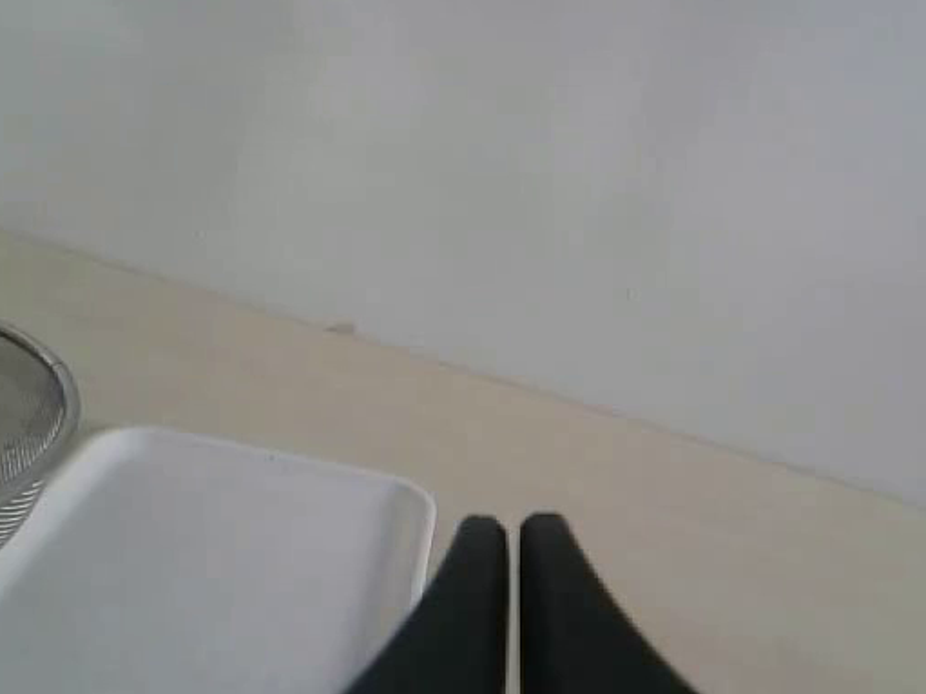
Left or right: where is the white tray at (165,613) relative to the jaws? Tell me briefly.
Pretty sure it's left.
gripper pushed 0.1 metres where it points... still short of the white tray at (165,613)?
yes
